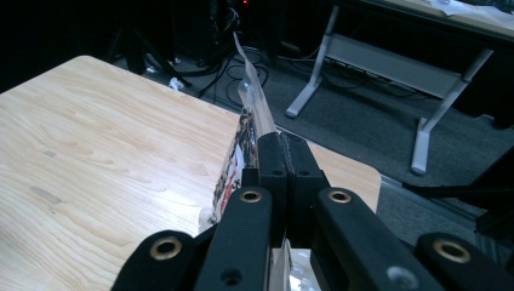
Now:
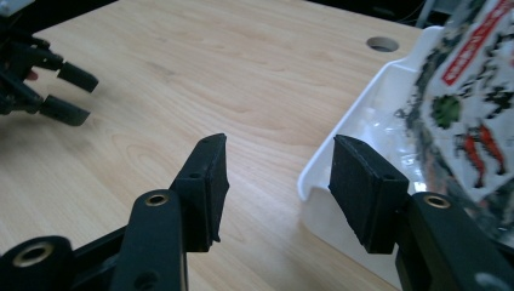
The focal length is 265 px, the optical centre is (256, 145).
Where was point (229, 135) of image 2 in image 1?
[110, 275]
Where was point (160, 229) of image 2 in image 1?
on the gripper
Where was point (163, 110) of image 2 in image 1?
[46, 252]
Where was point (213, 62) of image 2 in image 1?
[101, 183]
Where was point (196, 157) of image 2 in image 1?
on the gripper
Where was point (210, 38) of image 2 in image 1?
[100, 150]
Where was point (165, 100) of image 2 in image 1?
[49, 237]
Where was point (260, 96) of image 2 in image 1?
[141, 224]
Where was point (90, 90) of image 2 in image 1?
out of view
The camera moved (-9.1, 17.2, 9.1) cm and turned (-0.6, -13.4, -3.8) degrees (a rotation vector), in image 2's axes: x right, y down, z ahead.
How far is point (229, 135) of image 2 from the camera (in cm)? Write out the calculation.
Same point in image 1: (110, 275)
Lens distortion: small
With the camera's turn undone = (110, 275) rotated by (0.6, 13.4, 3.8) degrees = (176, 253)
Disparity in y = 253 - 135 = 118 px
Pixels from centre = 253 - 145 = 108 px
Depth = (focal length * move down - pixels from centre * move ahead) / disparity = (265 * 17.2 - 108 * 9.1) / 118 = (4558 - 982.8) / 118 = 3575.2 / 118 = 30.3 cm
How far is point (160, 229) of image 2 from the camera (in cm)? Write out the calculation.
Same point in image 1: it moves with the camera, so can't triangulate
Estimated depth: about 5.9 cm
